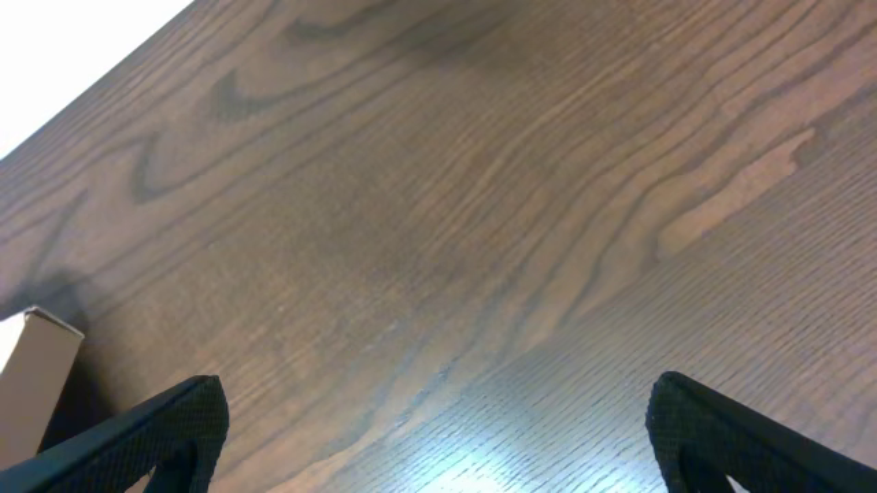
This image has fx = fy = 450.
Q1. How much left-right adjustment before the fingers are lined up with the box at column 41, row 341? Tell me briefly.
A1. It comes to 27.3 centimeters left.

Q2. How far forward until the jaws are level with the box? Tell me briefly.
A2. That'd be 17.5 centimeters.

